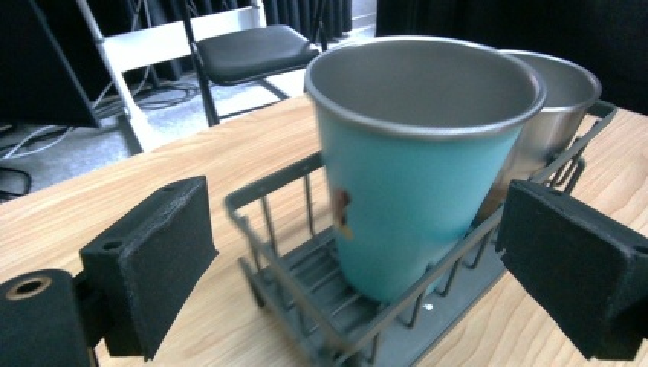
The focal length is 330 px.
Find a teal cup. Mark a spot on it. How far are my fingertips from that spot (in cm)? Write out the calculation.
Where the fingertips would meet: at (352, 205), depth ≈ 11.4 cm
Teal cup: at (425, 101), depth ≈ 16.5 cm
Forward = object depth − fingertip depth = 16.5 − 11.4 = 5.1 cm
Right of the fingertips ≈ 4.1 cm
Down from the fingertips ≈ -4.8 cm
Total distance = √(forward² + right² + down²) = √(5.1² + 4.1² + (-4.8)²) = 8.1 cm
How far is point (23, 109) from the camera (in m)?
1.43
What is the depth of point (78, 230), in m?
0.29
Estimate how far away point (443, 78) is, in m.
0.16
